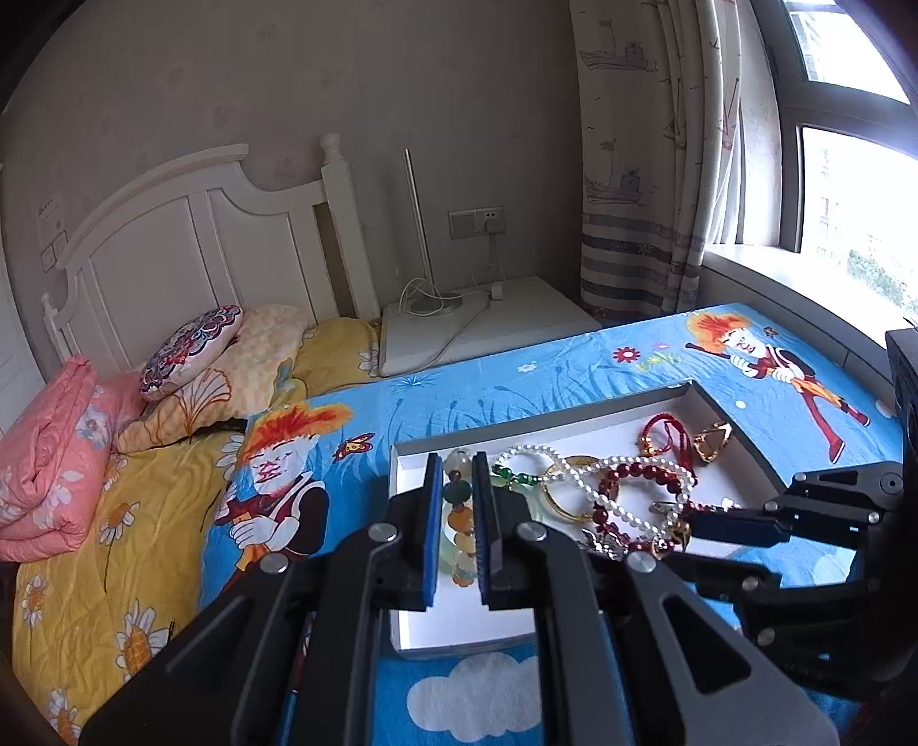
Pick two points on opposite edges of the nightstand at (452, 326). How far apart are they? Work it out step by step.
Real size ≈ 51.5 cm
Endpoints: (381, 342), (570, 301)
Apparent size = √((570 − 381)² + (342 − 301)²) = 193 px
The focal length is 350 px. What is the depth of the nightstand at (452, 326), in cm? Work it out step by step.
Distance = focal length × real size / apparent size = 350 × 51.5 / 193 = 93.4 cm
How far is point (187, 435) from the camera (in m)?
0.646
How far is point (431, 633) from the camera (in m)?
0.176
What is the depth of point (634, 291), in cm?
80.8
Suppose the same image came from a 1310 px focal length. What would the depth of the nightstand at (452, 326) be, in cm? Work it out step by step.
Distance = focal length × real size / apparent size = 1310 × 51.5 / 193 = 349.6 cm
